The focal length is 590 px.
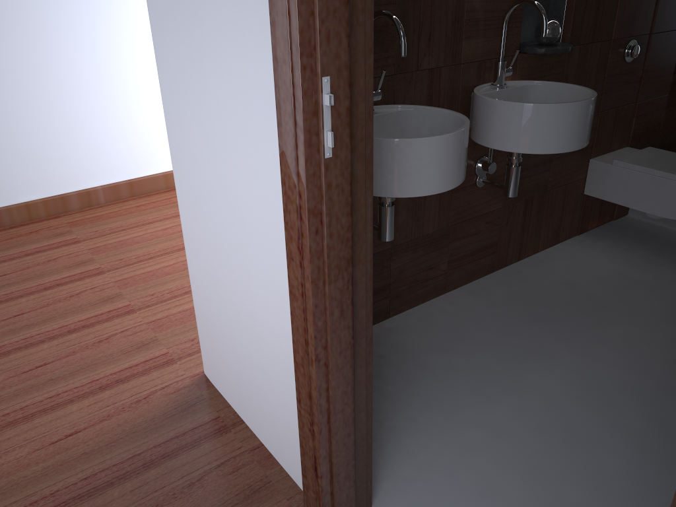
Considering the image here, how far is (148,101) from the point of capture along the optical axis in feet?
11.6

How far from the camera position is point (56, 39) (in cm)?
313

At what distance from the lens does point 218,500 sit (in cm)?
157

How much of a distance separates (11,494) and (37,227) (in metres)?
2.00

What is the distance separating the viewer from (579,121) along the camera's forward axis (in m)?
1.93

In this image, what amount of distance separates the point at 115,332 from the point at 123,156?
160cm

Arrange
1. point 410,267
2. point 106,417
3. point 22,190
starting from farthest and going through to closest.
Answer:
1. point 22,190
2. point 410,267
3. point 106,417

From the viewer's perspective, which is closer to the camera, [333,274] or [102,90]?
[333,274]

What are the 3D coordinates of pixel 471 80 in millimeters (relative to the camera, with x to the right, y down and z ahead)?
(489, -638, 2154)

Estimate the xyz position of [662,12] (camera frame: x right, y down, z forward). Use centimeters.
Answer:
(151, -112, 273)

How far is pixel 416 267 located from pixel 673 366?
971 mm

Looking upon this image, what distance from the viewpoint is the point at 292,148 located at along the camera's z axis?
102 cm

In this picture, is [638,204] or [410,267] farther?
[638,204]

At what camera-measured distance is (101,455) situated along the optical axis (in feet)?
5.66

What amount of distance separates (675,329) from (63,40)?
3250mm

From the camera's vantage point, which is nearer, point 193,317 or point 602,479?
point 602,479

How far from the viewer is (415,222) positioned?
225 cm

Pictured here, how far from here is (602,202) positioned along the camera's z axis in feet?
9.97

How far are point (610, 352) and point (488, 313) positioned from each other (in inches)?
18.5

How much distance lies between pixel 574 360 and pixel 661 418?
34cm

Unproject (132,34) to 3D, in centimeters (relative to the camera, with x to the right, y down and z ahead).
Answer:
(-118, -125, 335)

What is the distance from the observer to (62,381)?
2040 millimetres

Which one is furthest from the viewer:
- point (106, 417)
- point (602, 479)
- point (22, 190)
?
point (22, 190)
